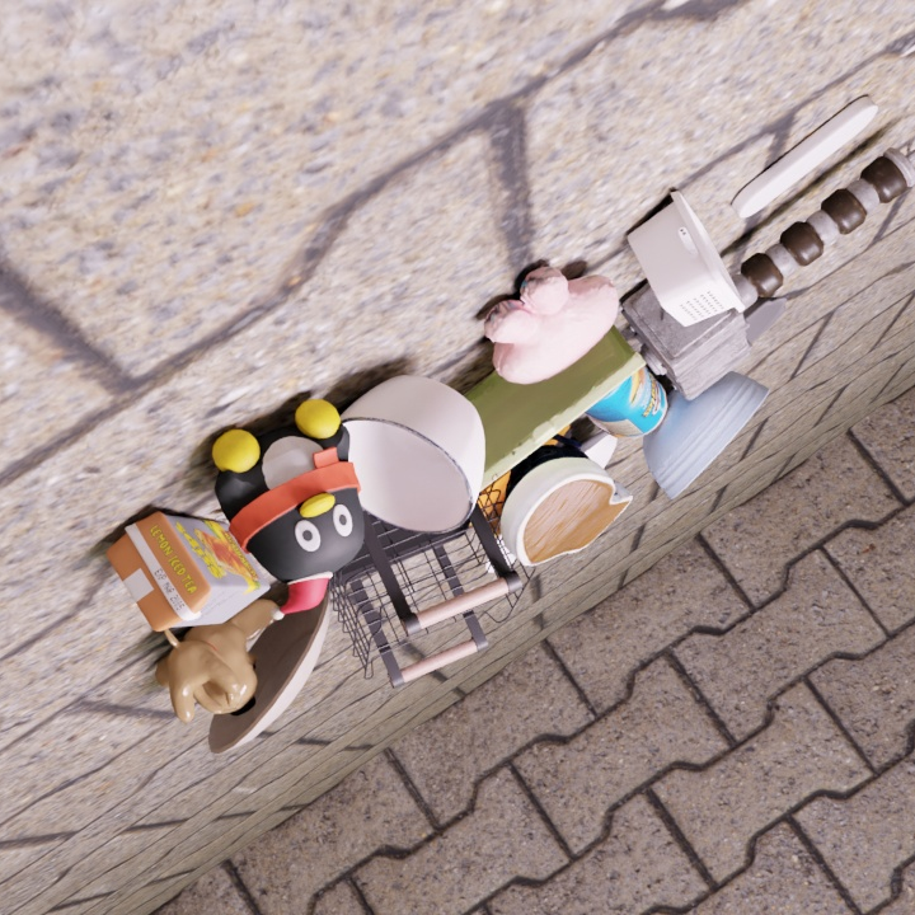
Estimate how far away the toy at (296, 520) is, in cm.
78.0
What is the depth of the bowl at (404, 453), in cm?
83.2
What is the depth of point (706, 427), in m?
1.163
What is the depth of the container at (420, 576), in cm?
110.6
